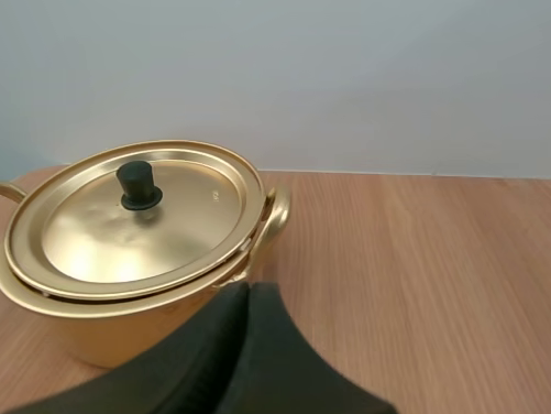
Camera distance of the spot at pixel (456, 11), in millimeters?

386 millimeters

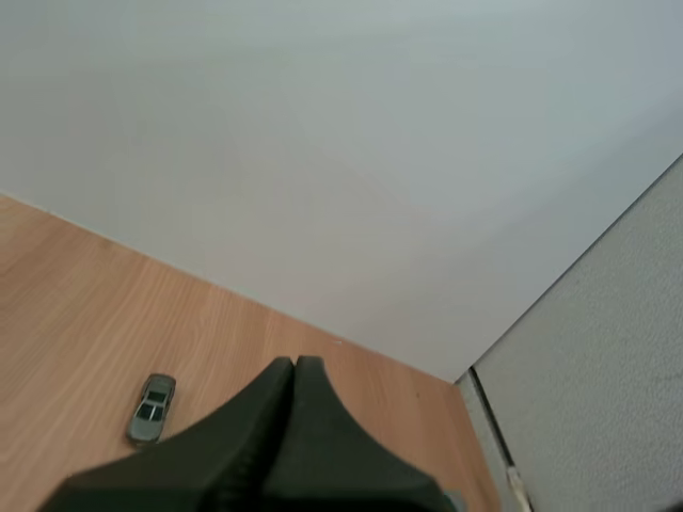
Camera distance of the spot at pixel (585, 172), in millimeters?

487 millimeters

